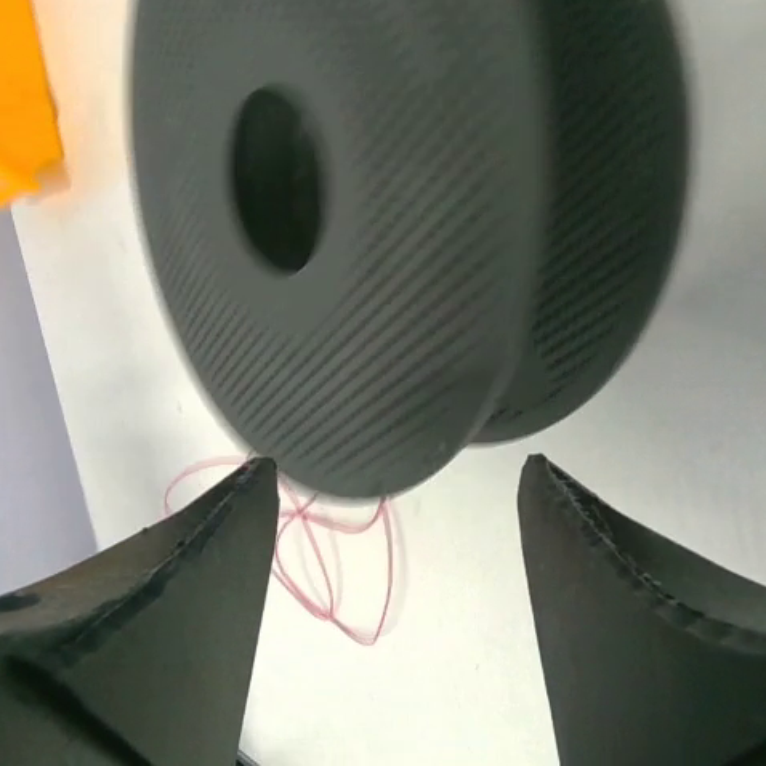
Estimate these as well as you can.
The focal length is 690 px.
Q1. Are my finger tips less than 0.043 meters off from the spool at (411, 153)?
1: Yes
2: No
A1. 2

